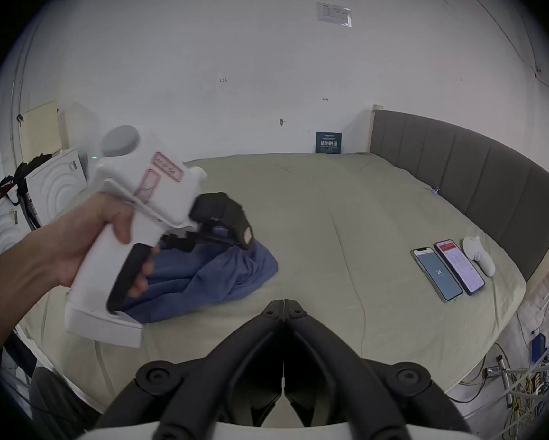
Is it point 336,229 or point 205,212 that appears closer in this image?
point 205,212

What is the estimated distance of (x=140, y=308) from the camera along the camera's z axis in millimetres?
221

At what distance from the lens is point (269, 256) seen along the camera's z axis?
323 millimetres

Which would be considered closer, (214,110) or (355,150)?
(214,110)

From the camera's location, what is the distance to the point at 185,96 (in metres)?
0.87

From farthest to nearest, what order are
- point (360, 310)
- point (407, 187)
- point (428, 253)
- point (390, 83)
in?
point (390, 83) → point (407, 187) → point (428, 253) → point (360, 310)

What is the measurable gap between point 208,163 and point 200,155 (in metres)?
0.24

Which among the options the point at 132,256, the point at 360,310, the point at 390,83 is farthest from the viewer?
the point at 390,83

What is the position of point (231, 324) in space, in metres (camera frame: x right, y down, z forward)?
(-0.064, 0.151, 0.233)

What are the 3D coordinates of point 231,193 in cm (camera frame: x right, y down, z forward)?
(-13.9, -8.6, 57.4)

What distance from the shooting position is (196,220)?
0.17 meters

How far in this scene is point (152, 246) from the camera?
132 mm

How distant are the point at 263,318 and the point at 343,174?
69.5 cm

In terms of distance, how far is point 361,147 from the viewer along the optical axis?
110.6 cm

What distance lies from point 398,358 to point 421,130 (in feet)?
2.77

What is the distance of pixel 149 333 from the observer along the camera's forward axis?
0.20 m

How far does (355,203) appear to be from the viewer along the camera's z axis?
1.634ft

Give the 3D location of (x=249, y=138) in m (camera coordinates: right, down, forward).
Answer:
(-0.161, -0.506, 1.054)

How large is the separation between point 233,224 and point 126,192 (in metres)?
0.11

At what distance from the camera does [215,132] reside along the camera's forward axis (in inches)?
39.94

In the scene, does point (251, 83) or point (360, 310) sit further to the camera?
point (251, 83)

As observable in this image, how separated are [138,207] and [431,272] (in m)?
0.47

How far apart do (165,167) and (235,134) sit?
1.04m
